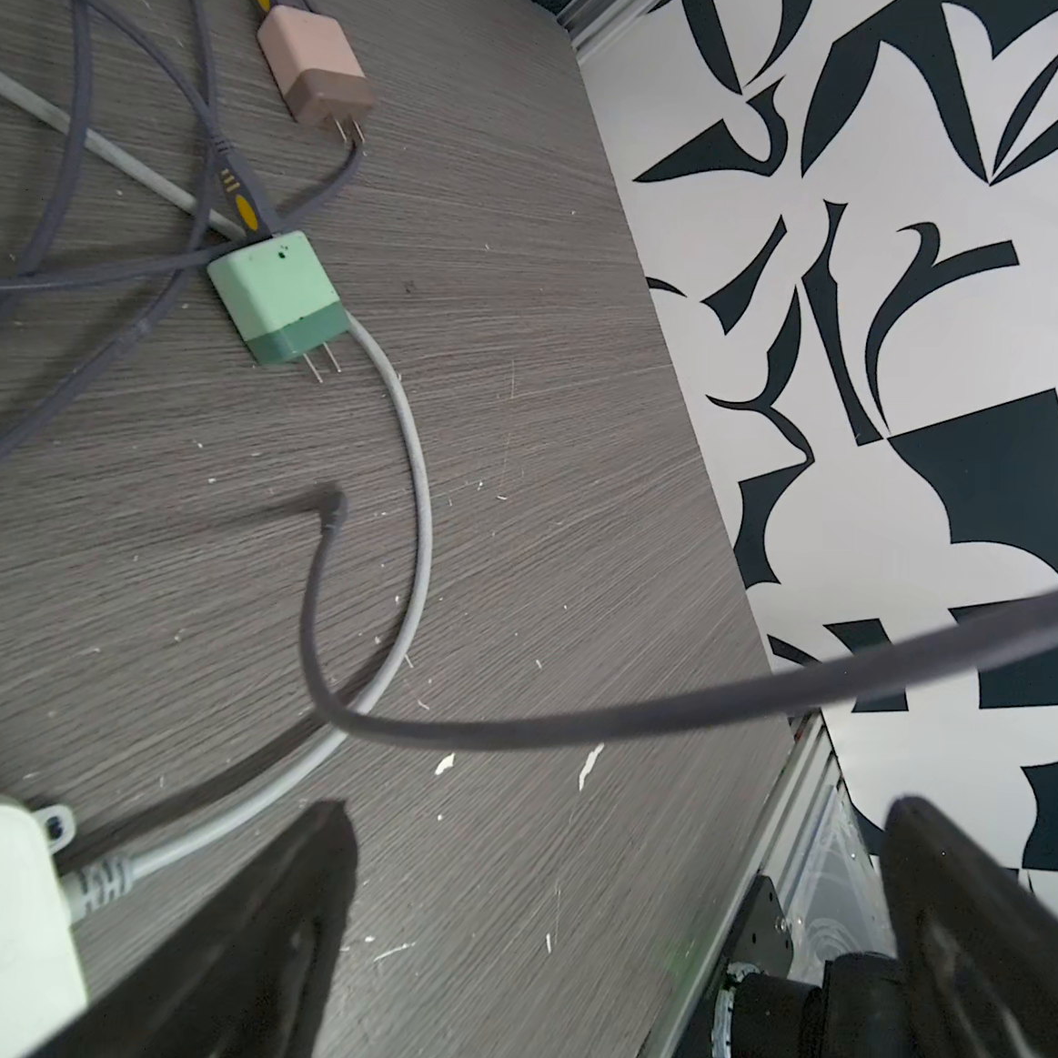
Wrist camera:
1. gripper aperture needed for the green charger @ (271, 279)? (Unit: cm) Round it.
4
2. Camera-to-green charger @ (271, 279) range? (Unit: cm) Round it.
26
